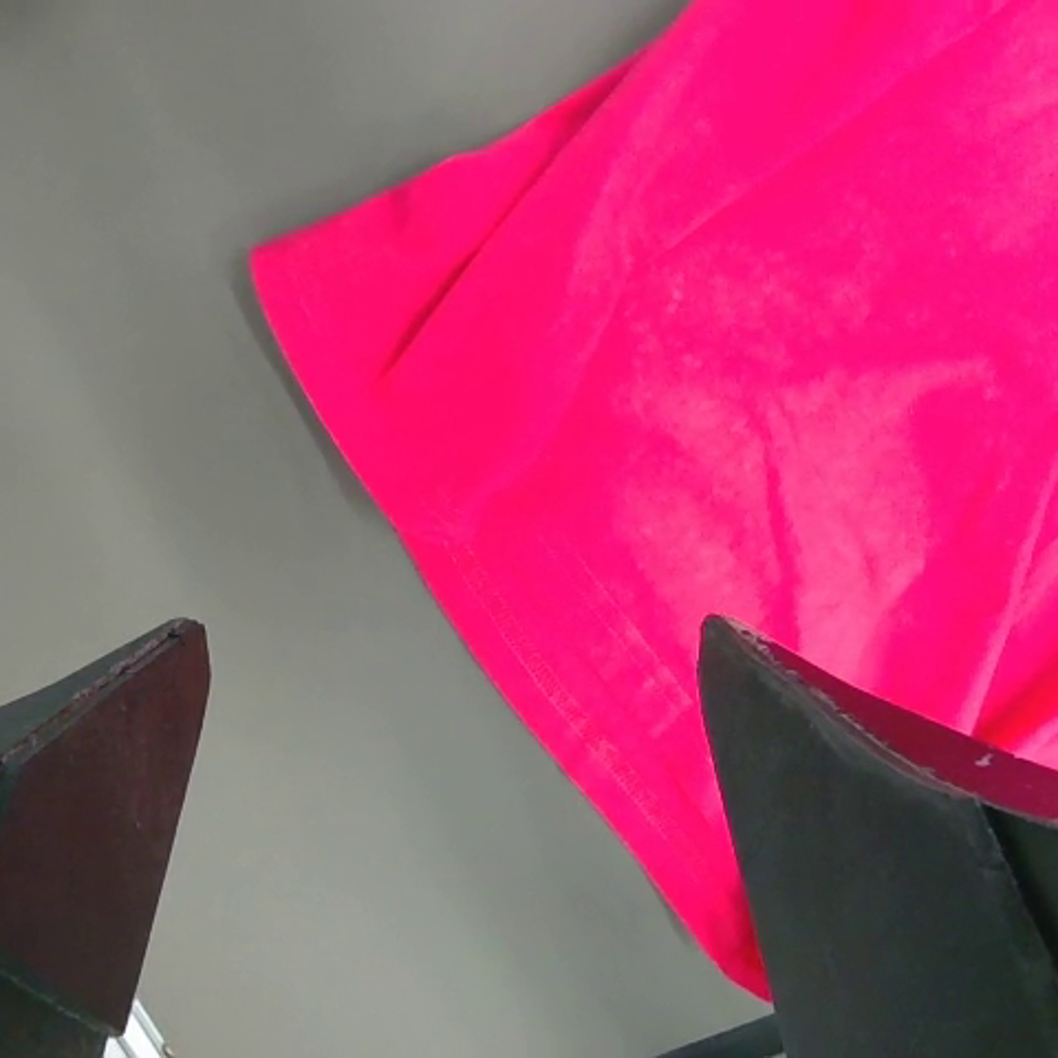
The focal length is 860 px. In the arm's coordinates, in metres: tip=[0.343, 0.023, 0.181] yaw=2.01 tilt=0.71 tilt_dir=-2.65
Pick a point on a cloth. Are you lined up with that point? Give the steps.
Cloth: at (757, 342)
Where the gripper would land if it went straight down: (477, 511)
Offset right in the picture ≈ 0.094 m
Offset up in the picture ≈ 0.057 m
Picture right, in the arm's axes = (cos(yaw), sin(yaw)) = (cos(2.01), sin(2.01)) = (-0.425, 0.905)
Picture up, in the arm's axes = (-sin(yaw), cos(yaw)) = (-0.905, -0.425)
Move = offset right × picture right + offset up × picture up = 0.094 × (-0.425, 0.905) + 0.057 × (-0.905, -0.425) = (-0.092, 0.061) m
Target = tip + move = (0.343, 0.023) + (-0.092, 0.061) = (0.251, 0.084) m
Length of the move = √((-0.092)² + 0.061²) = 0.110 m
Lined up (within 0.02 m)? 0.110 ≥ 0.02, so no
